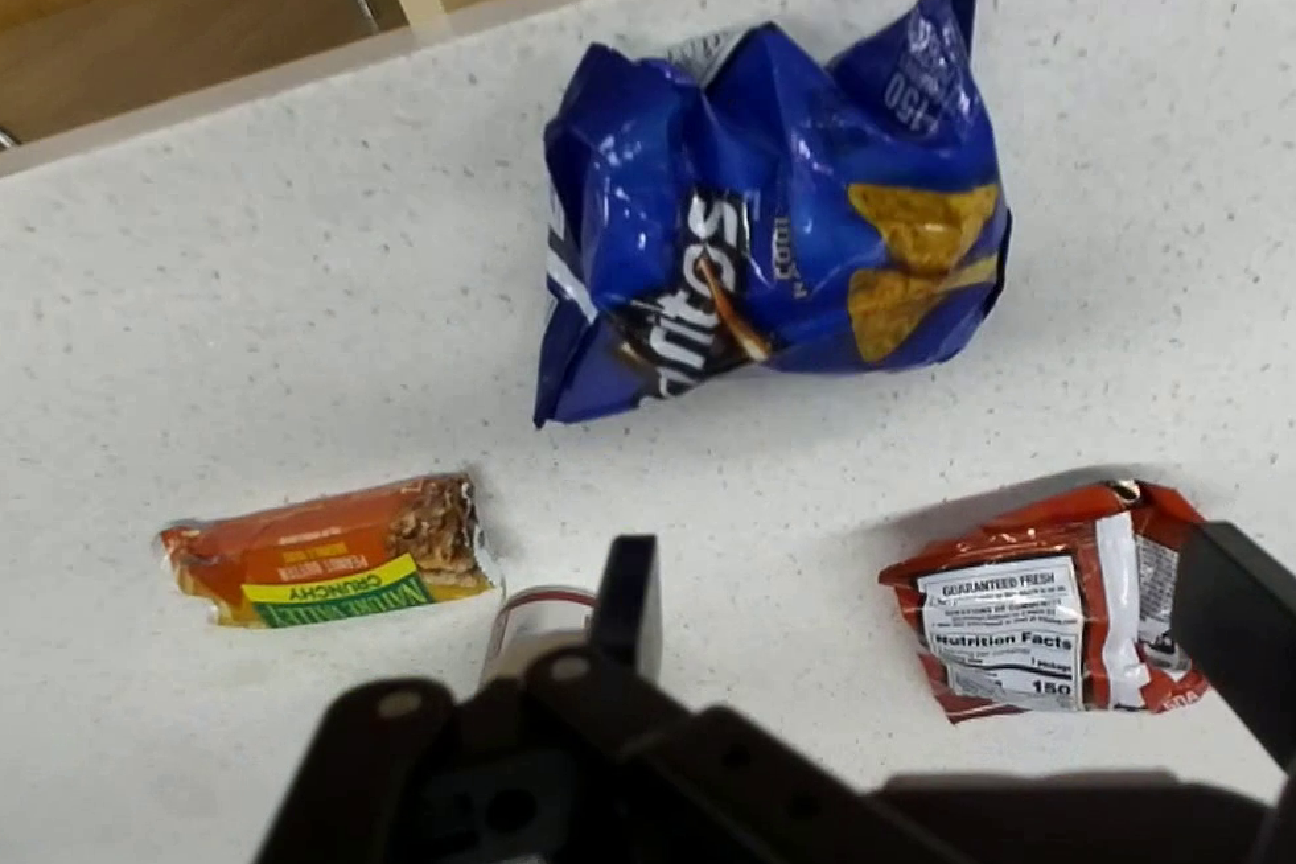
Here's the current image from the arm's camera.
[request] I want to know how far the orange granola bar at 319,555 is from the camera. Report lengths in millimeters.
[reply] 332 millimeters
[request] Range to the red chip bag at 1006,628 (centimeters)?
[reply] 32.8 centimeters
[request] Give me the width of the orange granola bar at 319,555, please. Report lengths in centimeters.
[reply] 4.4 centimeters
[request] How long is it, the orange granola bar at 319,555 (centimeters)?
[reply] 11.4 centimeters
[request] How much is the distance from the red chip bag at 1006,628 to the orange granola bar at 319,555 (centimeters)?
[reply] 23.5 centimeters
